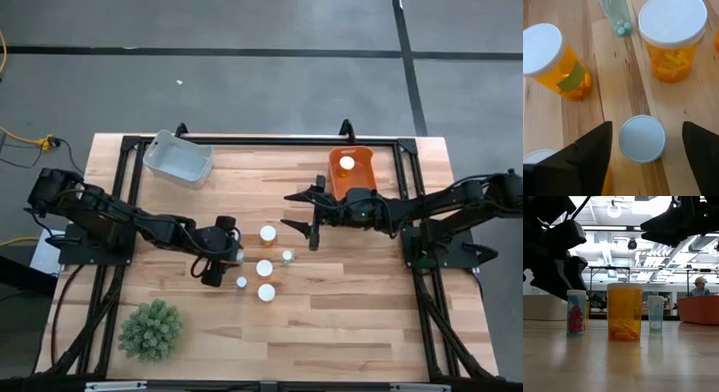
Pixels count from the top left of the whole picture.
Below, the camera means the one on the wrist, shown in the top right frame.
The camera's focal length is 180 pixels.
<question>Let's figure out how wide the small white-capped bottle located at x=642, y=138 is. (in centimetres) Digits only.</question>
<answer>2.4</answer>
<question>What's the depth of the small white-capped bottle located at x=642, y=138 in this frame (centimetres)? Digits only.</question>
<answer>9.1</answer>
